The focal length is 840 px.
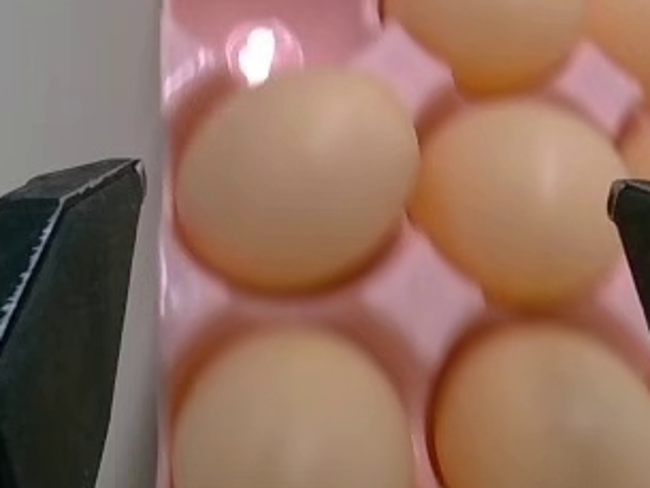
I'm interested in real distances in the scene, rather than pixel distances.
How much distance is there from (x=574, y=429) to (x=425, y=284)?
3.5cm

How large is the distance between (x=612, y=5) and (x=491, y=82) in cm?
4.1

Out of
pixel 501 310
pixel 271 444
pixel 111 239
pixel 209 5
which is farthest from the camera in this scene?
pixel 209 5

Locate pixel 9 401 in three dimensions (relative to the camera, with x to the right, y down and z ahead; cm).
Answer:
(-2.3, 1.1, 6.3)

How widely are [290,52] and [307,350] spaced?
7.6 cm

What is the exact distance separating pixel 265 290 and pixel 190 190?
2.2 centimetres

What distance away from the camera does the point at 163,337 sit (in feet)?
0.47

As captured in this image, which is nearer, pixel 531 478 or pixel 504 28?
pixel 531 478

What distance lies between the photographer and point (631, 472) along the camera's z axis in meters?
0.14

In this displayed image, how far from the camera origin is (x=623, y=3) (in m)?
0.19

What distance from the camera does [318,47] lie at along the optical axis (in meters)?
0.18

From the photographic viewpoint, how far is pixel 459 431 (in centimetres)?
14.5

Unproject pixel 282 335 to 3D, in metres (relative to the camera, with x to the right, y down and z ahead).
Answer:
(-0.007, 0.015, 0.140)

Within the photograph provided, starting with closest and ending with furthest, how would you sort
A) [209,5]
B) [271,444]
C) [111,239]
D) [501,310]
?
[111,239] → [271,444] → [501,310] → [209,5]

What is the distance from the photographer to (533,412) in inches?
5.53

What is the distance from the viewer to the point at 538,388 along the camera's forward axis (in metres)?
0.14

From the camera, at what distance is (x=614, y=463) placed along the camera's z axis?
0.14 meters

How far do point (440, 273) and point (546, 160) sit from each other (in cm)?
2.8

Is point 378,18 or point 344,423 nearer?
point 344,423

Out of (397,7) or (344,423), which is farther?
(397,7)

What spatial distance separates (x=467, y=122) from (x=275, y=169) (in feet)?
0.14

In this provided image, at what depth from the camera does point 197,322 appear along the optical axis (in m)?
0.14

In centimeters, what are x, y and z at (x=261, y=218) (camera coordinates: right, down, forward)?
(-1.1, -0.5, 14.3)
